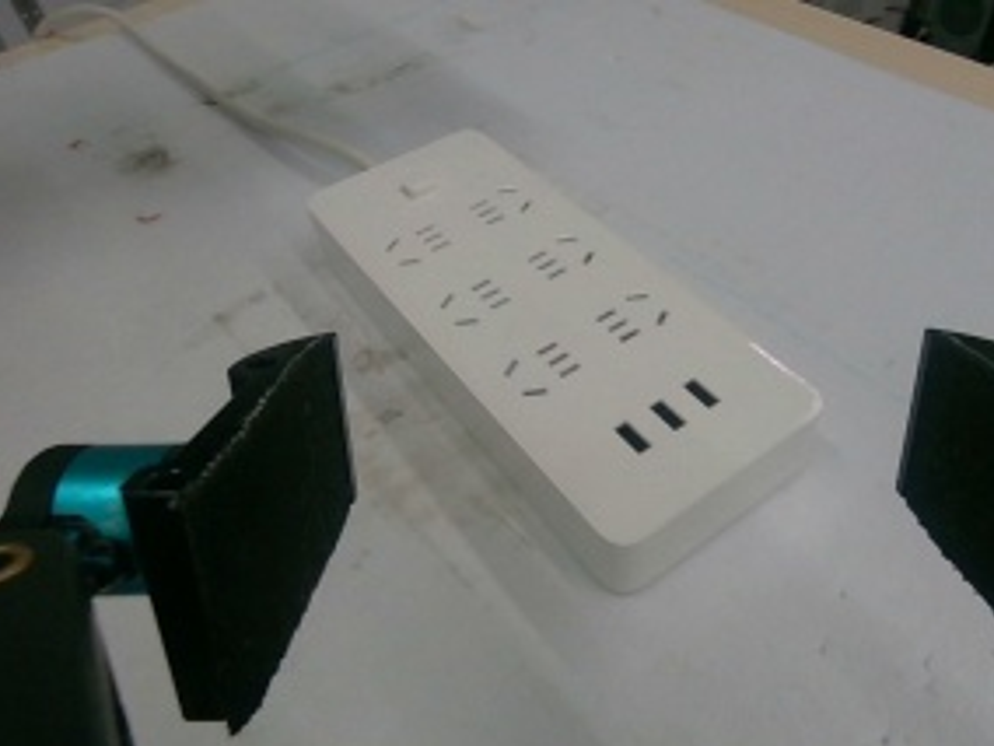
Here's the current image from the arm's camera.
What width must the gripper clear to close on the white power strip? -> 8.9 cm.
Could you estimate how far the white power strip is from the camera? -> 26.0 cm.
